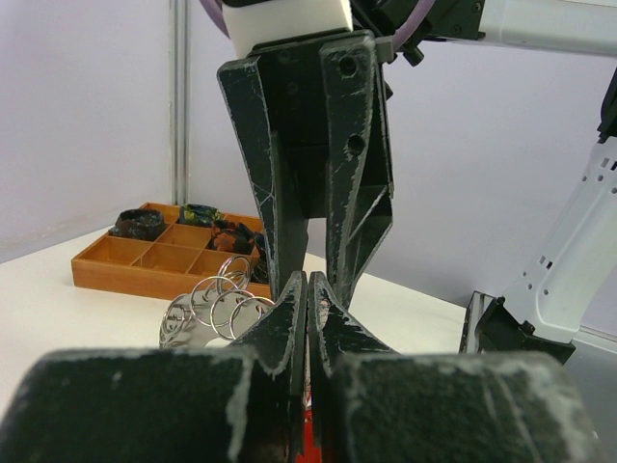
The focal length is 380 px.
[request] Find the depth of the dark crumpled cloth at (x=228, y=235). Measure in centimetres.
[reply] 64.4 centimetres
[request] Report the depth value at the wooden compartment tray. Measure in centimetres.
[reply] 64.4 centimetres
